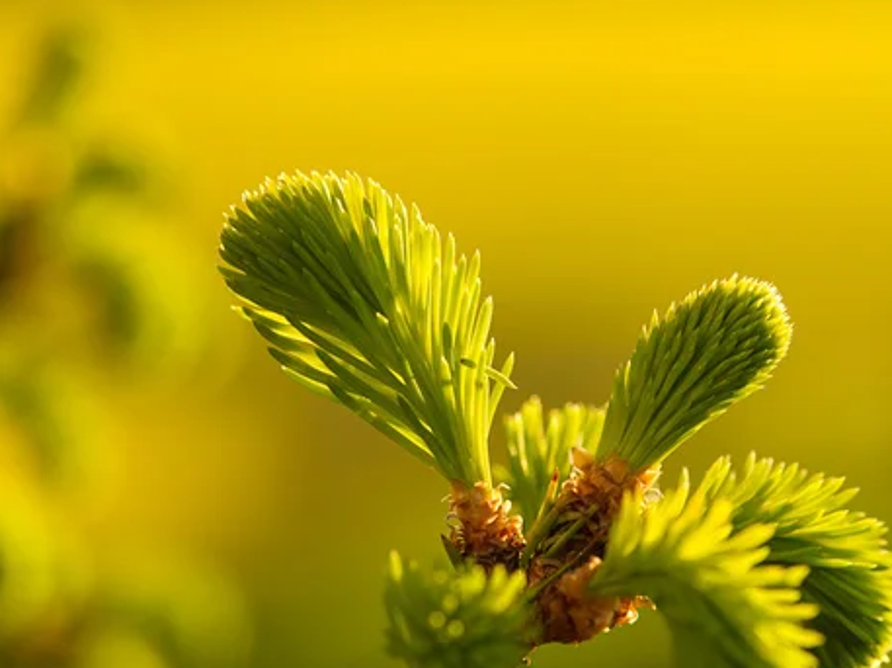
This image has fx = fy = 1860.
Q1. Looking at this photo, what's the depth of the green pine needle seen at (369, 311)?
(1) 27 centimeters
(2) 9 centimeters
(3) 15 centimeters
A1. 3

Q2. Looking at this photo, what's the depth of the surface at (260, 208)?
(1) 5 centimeters
(2) 15 centimeters
(3) 9 centimeters
A2. 2

Q3. Looking at this photo, what's the depth of the surface at (572, 518)?
(1) 9 centimeters
(2) 5 centimeters
(3) 26 centimeters
(4) 15 centimeters
A3. 4

Q4. Looking at this photo, what's the depth of the surface at (541, 557)?
(1) 15 centimeters
(2) 29 centimeters
A4. 1

